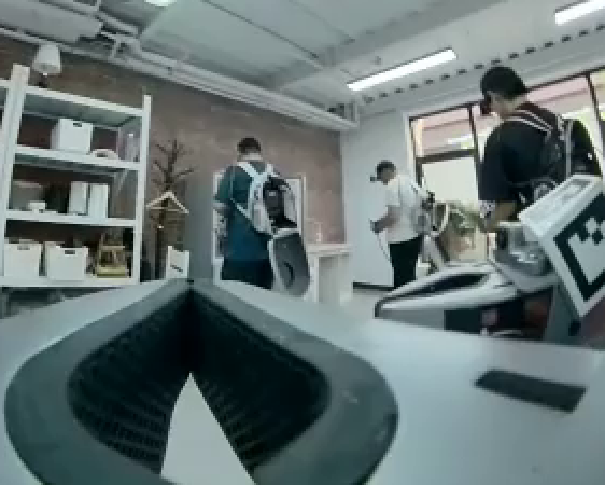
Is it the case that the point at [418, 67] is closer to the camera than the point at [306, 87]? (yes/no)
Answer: Yes.
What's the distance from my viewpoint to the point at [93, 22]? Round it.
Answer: It's about 1.7 metres away.
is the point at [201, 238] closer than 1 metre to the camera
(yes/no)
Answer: No.
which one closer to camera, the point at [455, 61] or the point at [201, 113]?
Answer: The point at [201, 113] is closest.
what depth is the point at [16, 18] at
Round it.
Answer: Around 1.4 metres.
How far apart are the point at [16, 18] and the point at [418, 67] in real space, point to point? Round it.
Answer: Estimated: 3.8 metres.
